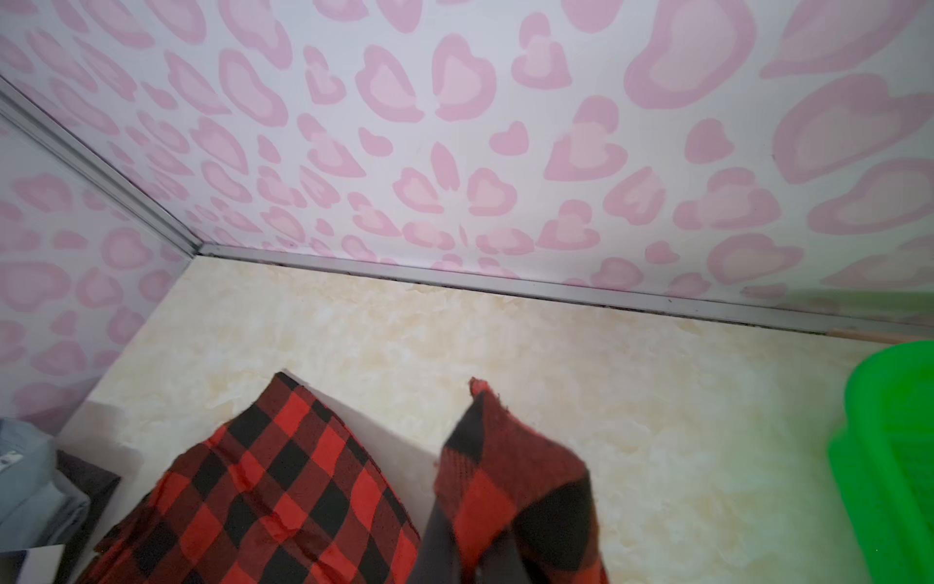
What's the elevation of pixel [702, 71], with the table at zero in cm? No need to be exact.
Measured up from the table, pixel [702, 71] is at 23 centimeters.
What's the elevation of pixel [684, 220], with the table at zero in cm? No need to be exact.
Measured up from the table, pixel [684, 220] is at 10 centimeters.
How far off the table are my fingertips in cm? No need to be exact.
The fingertips are 26 centimeters off the table.
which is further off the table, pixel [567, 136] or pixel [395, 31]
The one that's higher is pixel [395, 31].
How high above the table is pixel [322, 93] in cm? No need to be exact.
Measured up from the table, pixel [322, 93] is at 23 centimeters.
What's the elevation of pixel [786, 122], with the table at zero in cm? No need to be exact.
Measured up from the table, pixel [786, 122] is at 19 centimeters.
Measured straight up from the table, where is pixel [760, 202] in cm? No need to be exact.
Relative to the table, the height of pixel [760, 202] is 13 centimeters.
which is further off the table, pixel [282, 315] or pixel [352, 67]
The one that's higher is pixel [352, 67].
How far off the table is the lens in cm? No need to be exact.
The camera is 37 centimeters above the table.
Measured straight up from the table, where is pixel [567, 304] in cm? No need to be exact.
Measured up from the table, pixel [567, 304] is at 0 centimeters.
